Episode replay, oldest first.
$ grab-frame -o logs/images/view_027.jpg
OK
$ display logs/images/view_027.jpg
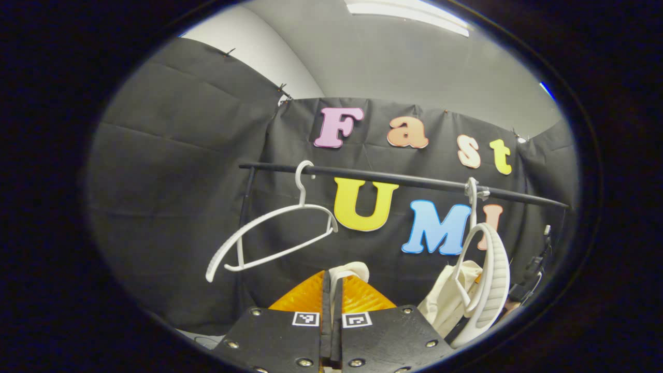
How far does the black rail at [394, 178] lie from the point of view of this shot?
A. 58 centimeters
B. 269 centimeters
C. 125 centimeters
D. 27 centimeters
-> D.
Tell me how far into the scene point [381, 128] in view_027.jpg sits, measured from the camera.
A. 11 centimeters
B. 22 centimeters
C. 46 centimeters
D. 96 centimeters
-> D.
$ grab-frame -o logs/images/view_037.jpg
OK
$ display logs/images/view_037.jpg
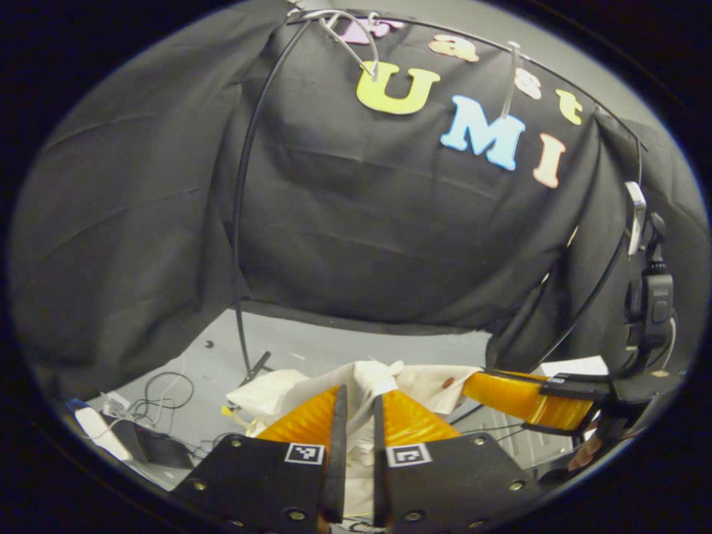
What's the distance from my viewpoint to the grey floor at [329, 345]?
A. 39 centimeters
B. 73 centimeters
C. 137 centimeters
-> C.
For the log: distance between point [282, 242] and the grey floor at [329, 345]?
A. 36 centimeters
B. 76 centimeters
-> B.
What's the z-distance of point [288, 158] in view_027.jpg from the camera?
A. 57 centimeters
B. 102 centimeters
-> B.
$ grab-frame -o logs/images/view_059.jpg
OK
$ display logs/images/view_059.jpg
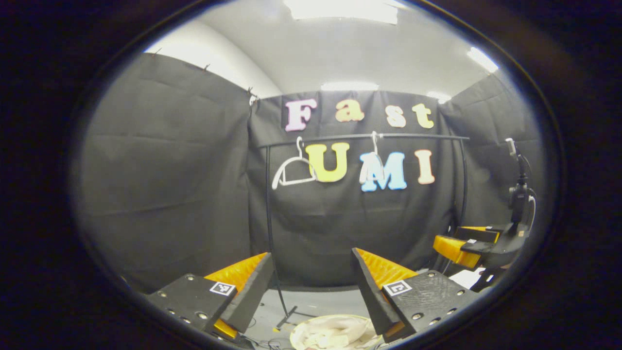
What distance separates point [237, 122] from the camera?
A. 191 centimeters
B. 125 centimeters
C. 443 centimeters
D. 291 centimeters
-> B.
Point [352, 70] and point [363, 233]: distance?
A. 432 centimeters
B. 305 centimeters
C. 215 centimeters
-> B.
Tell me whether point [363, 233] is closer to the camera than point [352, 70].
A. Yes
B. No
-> A.
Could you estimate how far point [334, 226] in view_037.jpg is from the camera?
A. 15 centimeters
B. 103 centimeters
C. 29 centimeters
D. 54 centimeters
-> B.
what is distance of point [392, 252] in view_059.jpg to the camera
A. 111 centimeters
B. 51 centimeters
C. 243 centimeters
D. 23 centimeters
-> A.
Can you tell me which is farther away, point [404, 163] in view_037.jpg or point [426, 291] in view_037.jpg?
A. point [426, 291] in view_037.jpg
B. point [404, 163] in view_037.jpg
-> A.
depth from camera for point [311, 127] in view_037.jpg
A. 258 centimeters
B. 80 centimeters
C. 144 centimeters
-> B.
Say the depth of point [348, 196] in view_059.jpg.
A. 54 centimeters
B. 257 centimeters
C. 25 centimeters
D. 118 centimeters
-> D.
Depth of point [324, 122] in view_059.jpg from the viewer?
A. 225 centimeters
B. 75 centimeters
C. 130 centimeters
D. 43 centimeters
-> C.
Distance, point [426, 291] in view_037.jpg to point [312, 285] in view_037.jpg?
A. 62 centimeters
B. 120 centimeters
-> A.
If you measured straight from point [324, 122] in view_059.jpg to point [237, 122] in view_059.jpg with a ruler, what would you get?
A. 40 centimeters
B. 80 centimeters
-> B.
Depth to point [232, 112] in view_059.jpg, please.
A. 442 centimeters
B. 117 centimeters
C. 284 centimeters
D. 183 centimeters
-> B.
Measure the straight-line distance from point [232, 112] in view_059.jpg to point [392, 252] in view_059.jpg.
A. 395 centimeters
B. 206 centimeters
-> B.
